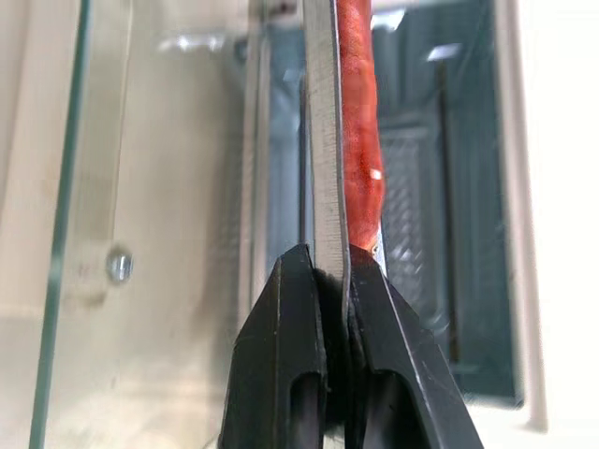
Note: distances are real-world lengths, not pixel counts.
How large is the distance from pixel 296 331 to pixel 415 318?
0.068 ft

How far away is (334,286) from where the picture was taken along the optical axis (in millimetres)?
71

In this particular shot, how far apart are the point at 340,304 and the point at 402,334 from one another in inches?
0.49

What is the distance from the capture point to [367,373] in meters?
0.06

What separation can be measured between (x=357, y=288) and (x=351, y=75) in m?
0.06

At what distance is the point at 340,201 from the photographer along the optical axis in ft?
0.24

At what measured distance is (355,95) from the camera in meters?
0.09

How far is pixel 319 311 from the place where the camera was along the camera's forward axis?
2.57 inches

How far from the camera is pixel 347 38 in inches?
3.78

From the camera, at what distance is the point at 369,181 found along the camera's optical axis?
0.09 meters

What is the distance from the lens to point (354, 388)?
60mm

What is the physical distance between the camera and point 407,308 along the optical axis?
0.07 metres

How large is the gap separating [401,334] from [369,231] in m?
0.03

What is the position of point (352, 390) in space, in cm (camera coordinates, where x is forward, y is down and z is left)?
(6.1, 2.8, -1.0)

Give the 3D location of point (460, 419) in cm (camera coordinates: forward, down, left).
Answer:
(5.3, 2.9, -2.4)

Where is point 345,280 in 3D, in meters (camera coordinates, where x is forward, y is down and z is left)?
(0.069, 0.010, -0.010)
